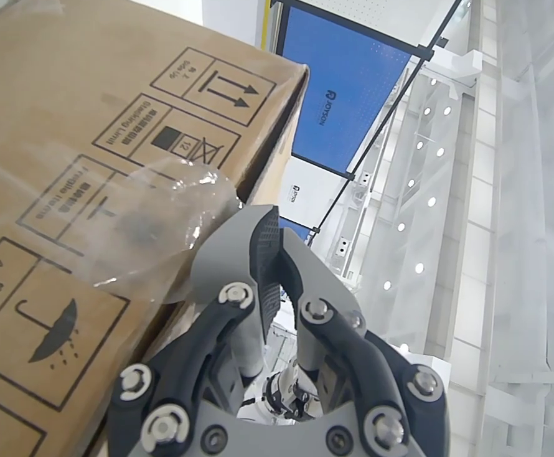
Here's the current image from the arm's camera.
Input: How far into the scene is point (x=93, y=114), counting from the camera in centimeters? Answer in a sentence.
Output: Looking through the camera, point (x=93, y=114) is about 11.7 centimetres away.
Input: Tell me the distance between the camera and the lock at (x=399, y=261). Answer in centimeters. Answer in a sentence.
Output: I'd need a view that shows the lock, and this one doesn't.
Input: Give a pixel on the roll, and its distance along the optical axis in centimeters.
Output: I don't see the roll anywhere in the frame.
